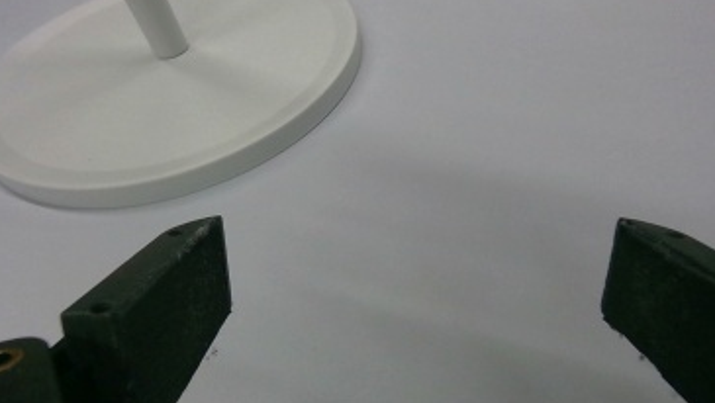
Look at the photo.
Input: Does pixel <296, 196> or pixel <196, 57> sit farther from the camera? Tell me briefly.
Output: Farther: pixel <196, 57>
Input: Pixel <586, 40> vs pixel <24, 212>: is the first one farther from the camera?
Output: Yes
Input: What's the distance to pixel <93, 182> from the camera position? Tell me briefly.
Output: Maybe 176 millimeters.
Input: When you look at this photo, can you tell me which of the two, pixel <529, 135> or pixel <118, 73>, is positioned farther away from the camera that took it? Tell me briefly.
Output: I'd go with pixel <118, 73>.
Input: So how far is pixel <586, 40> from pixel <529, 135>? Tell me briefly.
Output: Roughly 82 millimeters.
